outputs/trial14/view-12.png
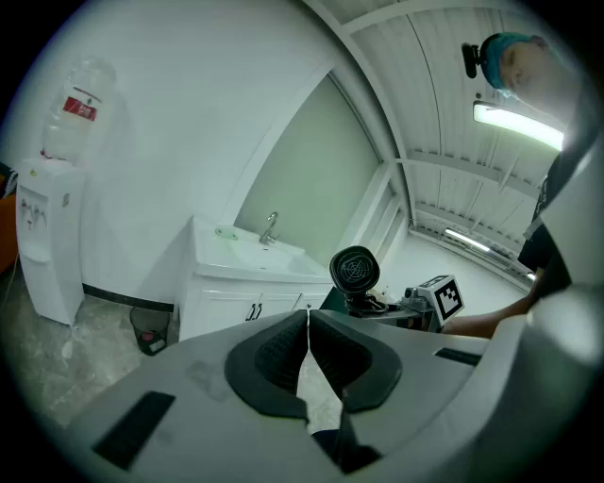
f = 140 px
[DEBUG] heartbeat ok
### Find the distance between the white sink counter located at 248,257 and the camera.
91.9 centimetres

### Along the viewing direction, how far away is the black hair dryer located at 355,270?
19.0 centimetres

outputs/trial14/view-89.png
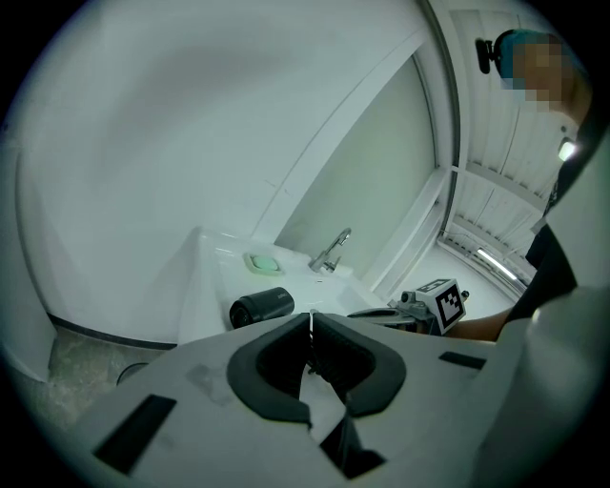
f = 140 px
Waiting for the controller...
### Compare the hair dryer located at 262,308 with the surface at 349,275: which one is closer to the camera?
the hair dryer located at 262,308

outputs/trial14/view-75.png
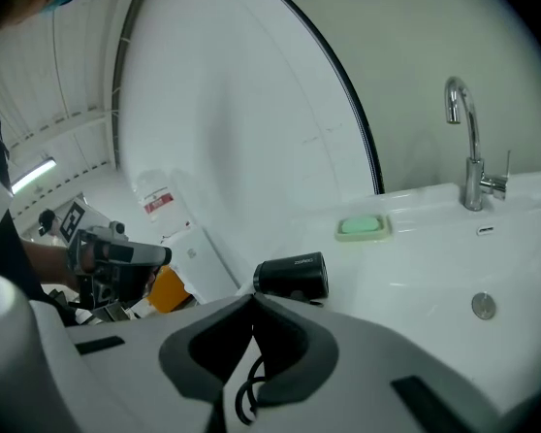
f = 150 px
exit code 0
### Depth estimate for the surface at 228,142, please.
52.2 centimetres

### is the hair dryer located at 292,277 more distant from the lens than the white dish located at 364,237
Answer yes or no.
no

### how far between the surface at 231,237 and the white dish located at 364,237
69.3 centimetres

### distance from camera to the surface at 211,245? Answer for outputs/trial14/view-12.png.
65.1 centimetres

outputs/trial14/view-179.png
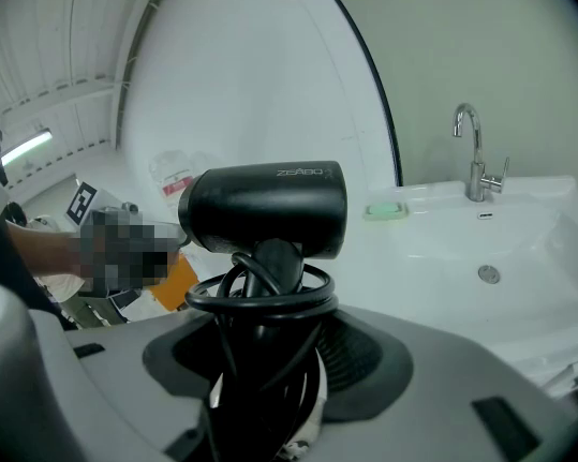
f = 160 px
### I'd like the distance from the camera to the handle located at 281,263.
10.0 centimetres

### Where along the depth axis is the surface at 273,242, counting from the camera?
10.6 centimetres

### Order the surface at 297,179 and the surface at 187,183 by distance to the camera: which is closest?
the surface at 297,179

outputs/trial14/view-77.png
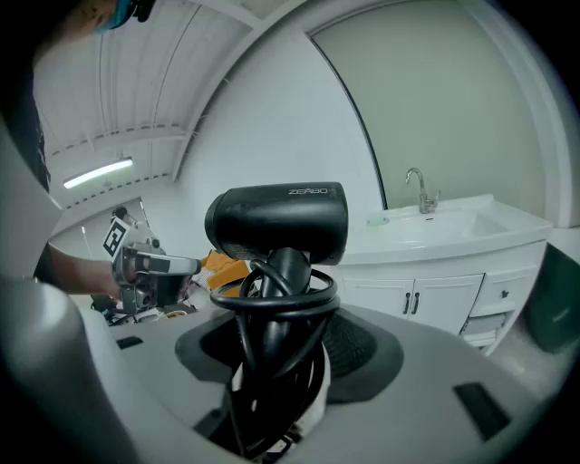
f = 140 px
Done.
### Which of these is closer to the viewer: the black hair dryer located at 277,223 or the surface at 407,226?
the black hair dryer located at 277,223

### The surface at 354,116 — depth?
65.4 centimetres

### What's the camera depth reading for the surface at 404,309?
43.7 centimetres

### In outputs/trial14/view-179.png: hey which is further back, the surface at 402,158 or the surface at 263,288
the surface at 402,158

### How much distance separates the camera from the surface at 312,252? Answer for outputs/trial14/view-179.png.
11.3 centimetres

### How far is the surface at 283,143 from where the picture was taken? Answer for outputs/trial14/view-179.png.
59.0 centimetres

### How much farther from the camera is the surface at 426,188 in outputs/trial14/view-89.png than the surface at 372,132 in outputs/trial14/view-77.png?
80.9 centimetres

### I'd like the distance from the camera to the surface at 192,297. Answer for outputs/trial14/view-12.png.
44.7 centimetres

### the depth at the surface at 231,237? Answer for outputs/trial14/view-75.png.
83.2 centimetres

